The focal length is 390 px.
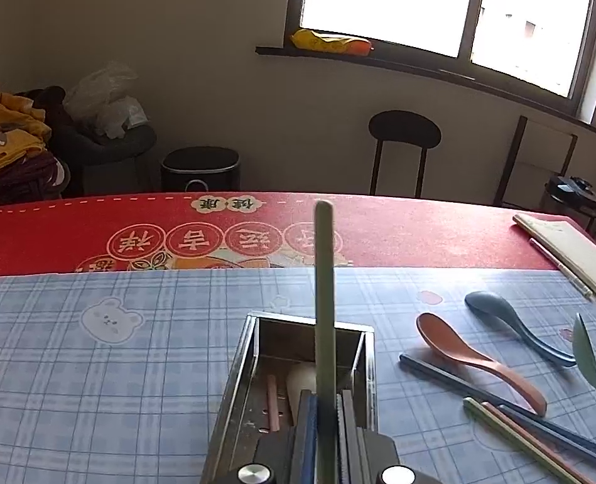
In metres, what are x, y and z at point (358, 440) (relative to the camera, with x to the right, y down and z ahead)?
(0.014, 0.048, 0.084)

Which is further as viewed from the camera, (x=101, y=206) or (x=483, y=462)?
(x=101, y=206)

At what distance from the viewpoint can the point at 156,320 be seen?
329 millimetres

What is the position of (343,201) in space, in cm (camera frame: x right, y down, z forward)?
(6.9, -6.2, 58.7)

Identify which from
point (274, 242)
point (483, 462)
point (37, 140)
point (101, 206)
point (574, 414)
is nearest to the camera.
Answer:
point (483, 462)

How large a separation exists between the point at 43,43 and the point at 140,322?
116.1cm

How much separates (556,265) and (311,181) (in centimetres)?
94.5

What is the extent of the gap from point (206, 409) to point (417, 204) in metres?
0.484

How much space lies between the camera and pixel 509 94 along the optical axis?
1.274m

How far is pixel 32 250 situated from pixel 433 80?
128.4cm

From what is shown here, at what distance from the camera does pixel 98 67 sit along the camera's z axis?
39.93 inches

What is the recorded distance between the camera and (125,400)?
0.251m

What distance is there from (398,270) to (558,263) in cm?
28.6

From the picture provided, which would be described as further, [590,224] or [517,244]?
[590,224]

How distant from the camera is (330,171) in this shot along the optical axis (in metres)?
1.335

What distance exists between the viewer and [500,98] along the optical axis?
1284 millimetres

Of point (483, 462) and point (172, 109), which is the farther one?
point (172, 109)

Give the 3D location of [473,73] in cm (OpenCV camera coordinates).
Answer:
(67.5, -69.9, 133.2)

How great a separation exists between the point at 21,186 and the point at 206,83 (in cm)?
67.5

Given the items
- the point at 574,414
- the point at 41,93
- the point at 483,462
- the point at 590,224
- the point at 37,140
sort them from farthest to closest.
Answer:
the point at 590,224 > the point at 41,93 > the point at 37,140 > the point at 574,414 > the point at 483,462

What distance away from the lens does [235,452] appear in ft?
0.719

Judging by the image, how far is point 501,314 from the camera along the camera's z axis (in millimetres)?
362

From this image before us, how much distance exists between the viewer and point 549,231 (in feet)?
1.891
